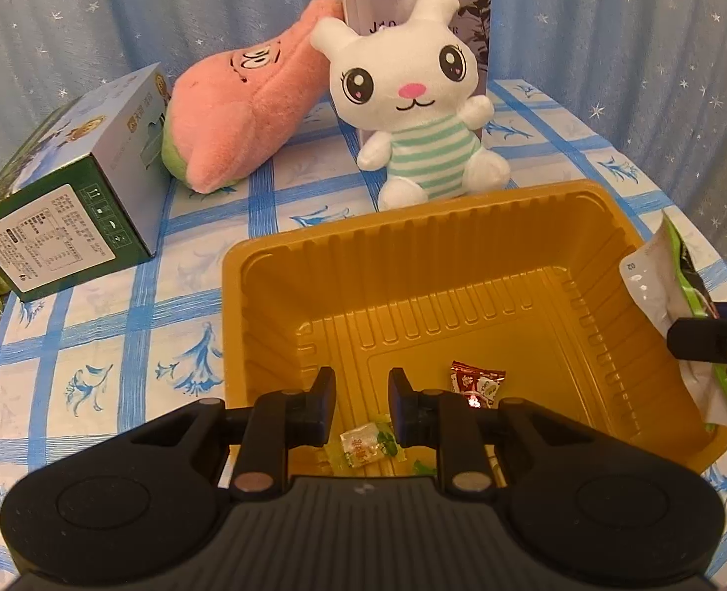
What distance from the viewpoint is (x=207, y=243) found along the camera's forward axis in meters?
0.324

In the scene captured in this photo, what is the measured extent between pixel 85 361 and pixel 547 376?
0.367 meters

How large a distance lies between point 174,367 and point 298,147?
11.06 inches

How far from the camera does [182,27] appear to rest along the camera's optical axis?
1.368 feet

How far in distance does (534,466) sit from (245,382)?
142 mm

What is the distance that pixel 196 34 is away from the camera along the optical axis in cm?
42.6

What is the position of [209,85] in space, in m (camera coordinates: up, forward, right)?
(0.202, 0.295, -0.149)

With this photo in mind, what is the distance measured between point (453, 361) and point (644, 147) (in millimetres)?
656

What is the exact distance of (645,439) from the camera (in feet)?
0.609

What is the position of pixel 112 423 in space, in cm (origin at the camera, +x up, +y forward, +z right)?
(-9.9, 22.5, -19.1)

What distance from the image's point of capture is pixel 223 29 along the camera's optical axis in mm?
432

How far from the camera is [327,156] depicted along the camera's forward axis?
39.0cm

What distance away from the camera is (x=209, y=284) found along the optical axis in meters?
0.296

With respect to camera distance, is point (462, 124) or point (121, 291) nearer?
point (462, 124)

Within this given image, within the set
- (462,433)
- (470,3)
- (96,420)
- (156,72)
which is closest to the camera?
(462,433)

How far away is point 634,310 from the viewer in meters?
0.206

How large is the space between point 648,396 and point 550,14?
0.565 m

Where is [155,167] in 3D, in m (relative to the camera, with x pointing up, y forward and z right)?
(0.139, 0.345, -0.227)

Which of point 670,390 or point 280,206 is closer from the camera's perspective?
point 670,390

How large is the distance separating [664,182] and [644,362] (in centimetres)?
76.5

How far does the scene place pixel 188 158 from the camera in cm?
30.1

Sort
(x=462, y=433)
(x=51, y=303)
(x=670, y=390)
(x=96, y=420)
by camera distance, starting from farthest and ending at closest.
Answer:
1. (x=51, y=303)
2. (x=96, y=420)
3. (x=670, y=390)
4. (x=462, y=433)

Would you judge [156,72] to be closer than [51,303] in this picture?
No
